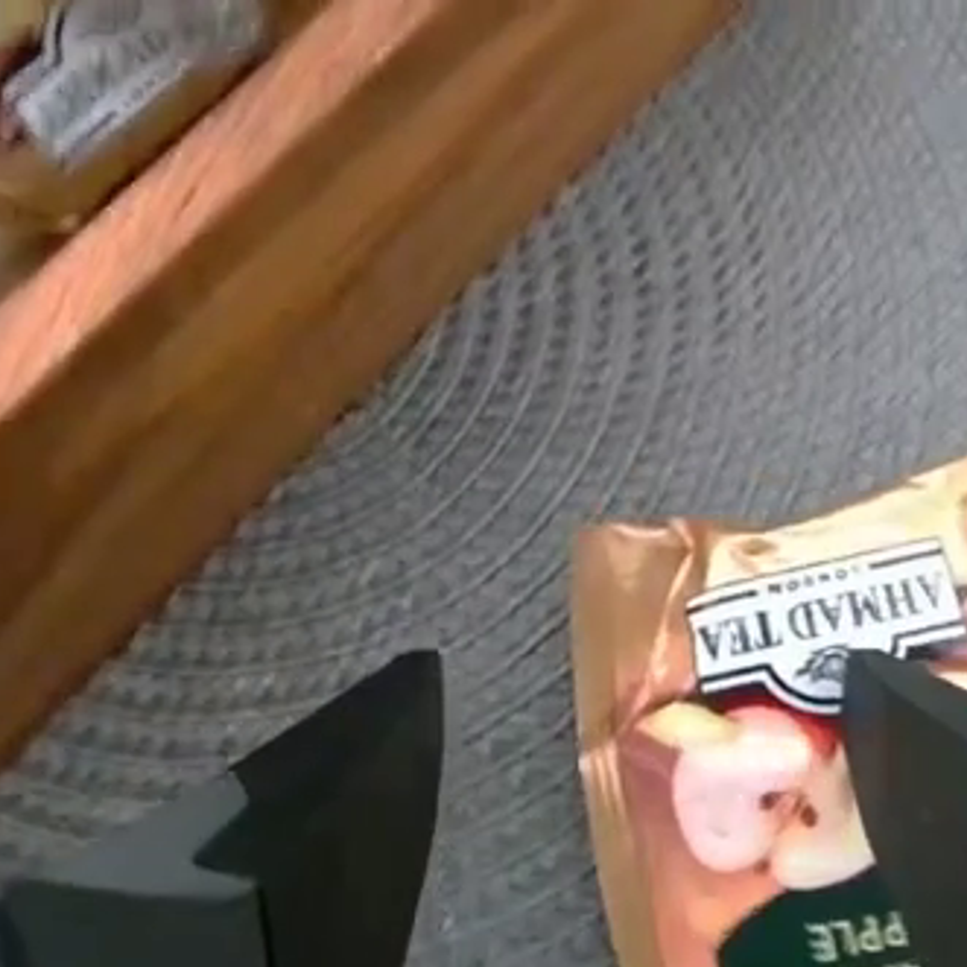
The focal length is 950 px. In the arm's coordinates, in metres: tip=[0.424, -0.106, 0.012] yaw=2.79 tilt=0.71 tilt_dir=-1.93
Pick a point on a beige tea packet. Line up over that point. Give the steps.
Beige tea packet: pixel (848, 658)
Where the gripper would land: (646, 708)
Gap right in the image ≈ 0.020 m
Gap up in the image ≈ 0.002 m
Image right, in the arm's axes = (cos(yaw), sin(yaw)) = (cos(2.79), sin(2.79)) = (-0.939, 0.344)
Image up, in the arm's axes = (-sin(yaw), cos(yaw)) = (-0.344, -0.939)
Move = gap right · image right + gap up · image up = 0.020 · (-0.939, 0.344) + 0.002 · (-0.344, -0.939) = (-0.019, 0.005) m
New position = tip + move = (0.424, -0.106) + (-0.019, 0.005) = (0.405, -0.101) m
Distance to move = √((-0.019)² + 0.005²) = 0.01965 m
Lined up before moving (within 0.02 m)? 0.01965 < 0.02, so yes
